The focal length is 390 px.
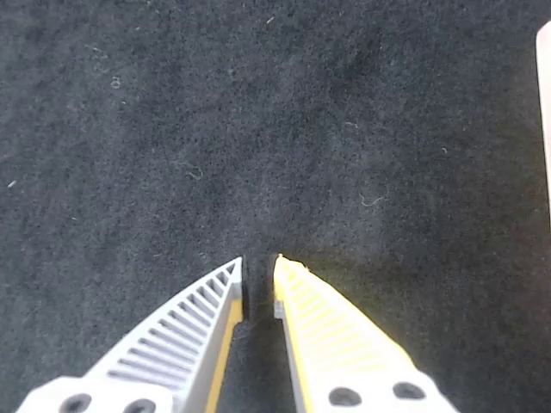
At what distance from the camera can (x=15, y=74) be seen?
0.15 metres

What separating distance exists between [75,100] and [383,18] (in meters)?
0.12

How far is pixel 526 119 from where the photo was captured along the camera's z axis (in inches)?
5.61

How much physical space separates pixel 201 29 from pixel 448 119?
0.10 meters

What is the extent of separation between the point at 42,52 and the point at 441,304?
6.97 inches

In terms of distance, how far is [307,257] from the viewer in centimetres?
14.0

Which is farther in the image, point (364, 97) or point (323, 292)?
point (364, 97)

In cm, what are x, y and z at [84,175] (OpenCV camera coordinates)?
(-6.8, -1.0, 14.8)

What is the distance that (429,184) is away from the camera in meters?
0.14

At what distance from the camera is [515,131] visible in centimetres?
14.2

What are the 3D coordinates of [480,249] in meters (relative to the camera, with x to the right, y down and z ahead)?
(0.075, 0.017, 0.137)

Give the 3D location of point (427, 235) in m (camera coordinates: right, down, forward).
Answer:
(0.057, 0.012, 0.139)

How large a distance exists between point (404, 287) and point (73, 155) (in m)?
0.13

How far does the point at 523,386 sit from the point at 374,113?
0.11m

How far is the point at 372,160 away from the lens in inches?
5.63

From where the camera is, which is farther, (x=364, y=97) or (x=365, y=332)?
(x=364, y=97)

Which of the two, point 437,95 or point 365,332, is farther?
point 437,95

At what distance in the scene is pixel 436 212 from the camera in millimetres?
139

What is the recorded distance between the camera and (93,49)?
15.4 centimetres

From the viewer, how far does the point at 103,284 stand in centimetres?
14.2

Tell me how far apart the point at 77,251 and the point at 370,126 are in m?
0.12
